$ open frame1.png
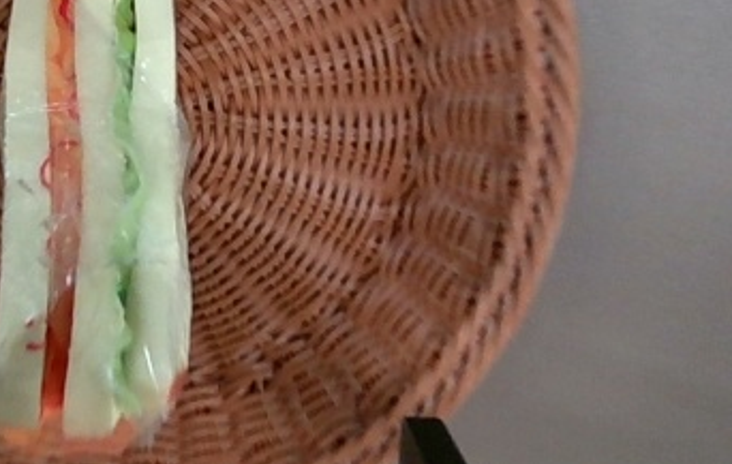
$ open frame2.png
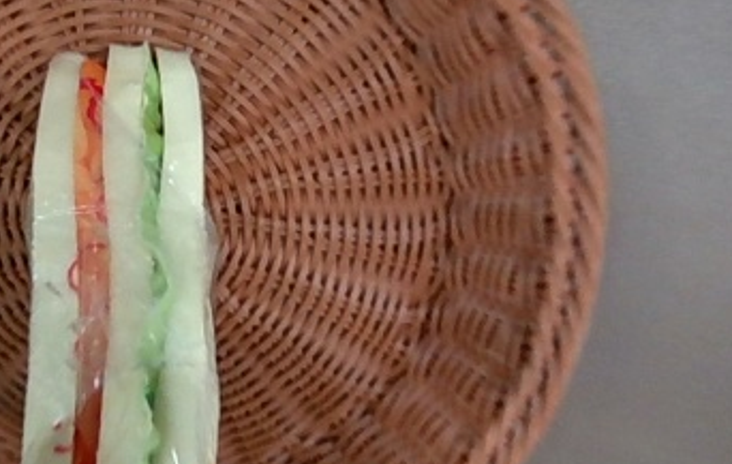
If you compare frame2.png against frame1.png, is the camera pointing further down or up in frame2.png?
up
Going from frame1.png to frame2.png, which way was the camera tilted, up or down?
up
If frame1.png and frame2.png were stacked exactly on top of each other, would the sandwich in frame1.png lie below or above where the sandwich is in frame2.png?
above
